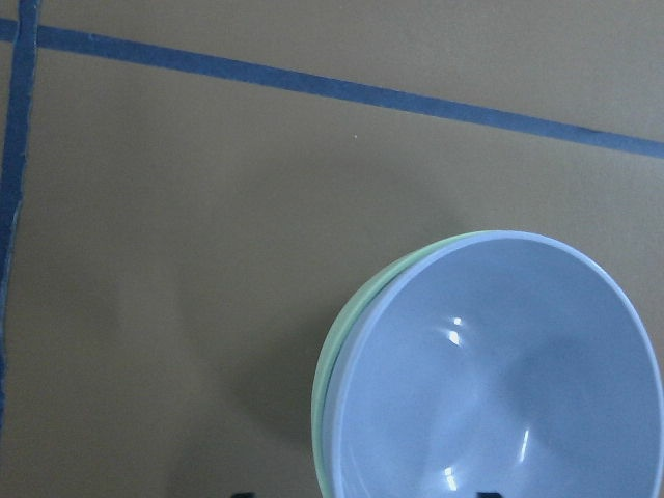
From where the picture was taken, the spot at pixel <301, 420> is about 25cm away.
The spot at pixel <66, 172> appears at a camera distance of 22cm.
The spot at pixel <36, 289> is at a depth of 21cm.
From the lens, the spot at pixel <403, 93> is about 25cm away.
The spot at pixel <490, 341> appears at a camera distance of 24cm.
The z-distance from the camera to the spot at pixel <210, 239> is 23cm.
